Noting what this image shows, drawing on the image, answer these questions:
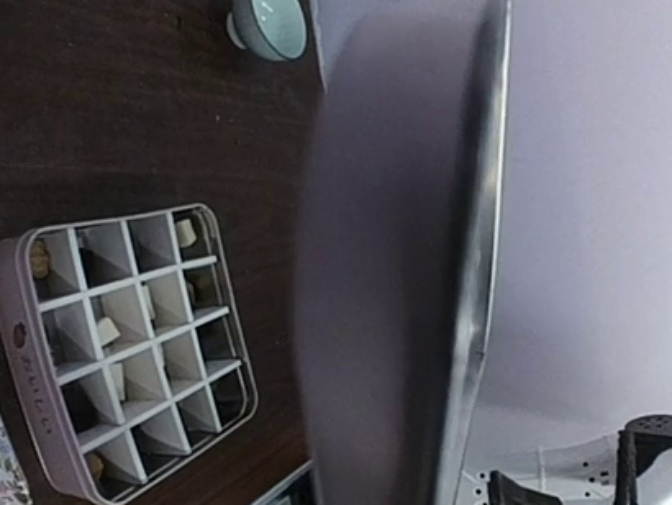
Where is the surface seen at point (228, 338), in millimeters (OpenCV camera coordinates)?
(-92, 74, 465)

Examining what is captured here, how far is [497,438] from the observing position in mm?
774

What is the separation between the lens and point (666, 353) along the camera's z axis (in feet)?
2.140

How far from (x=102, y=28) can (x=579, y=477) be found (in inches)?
24.19

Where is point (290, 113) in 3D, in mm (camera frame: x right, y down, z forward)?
(-58, -176, 687)

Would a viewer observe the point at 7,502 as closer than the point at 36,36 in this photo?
Yes

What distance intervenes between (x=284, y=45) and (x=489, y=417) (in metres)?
0.589

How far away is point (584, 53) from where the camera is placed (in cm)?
66.4

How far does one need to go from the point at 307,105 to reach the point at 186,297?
39.8 cm

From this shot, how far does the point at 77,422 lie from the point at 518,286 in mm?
595

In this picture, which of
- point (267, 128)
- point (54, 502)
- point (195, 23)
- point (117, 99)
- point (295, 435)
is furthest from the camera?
point (267, 128)

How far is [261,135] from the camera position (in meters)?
0.622

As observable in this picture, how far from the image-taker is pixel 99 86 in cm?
41.6

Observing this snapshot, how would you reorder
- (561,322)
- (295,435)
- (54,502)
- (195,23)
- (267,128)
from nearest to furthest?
(54,502)
(195,23)
(295,435)
(267,128)
(561,322)

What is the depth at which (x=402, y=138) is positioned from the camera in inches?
2.35

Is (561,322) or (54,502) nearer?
(54,502)

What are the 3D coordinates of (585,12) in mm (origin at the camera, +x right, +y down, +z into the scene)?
(341, -330, 655)

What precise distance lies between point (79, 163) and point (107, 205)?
0.041 meters

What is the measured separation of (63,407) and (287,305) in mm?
345

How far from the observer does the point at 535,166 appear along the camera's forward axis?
0.713 m

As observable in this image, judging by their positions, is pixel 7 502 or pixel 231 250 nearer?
pixel 7 502

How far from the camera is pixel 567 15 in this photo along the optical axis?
2.189 ft

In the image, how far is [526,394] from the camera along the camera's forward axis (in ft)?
2.454
